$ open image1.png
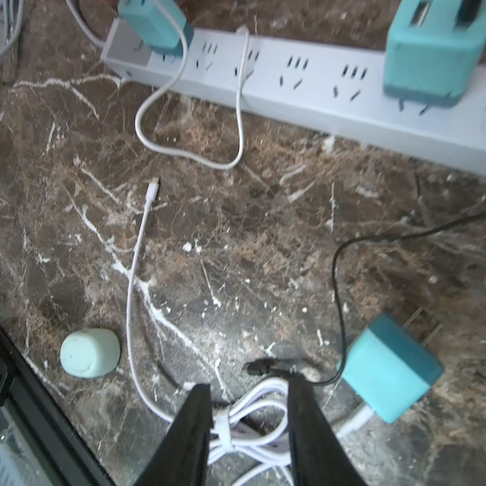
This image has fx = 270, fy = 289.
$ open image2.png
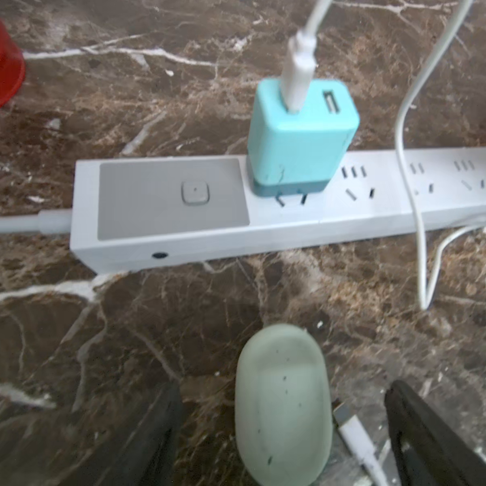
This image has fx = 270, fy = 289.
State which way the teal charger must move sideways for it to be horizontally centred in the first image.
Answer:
left
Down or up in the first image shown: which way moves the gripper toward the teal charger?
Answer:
up
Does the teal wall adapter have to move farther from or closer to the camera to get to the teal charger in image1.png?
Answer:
closer
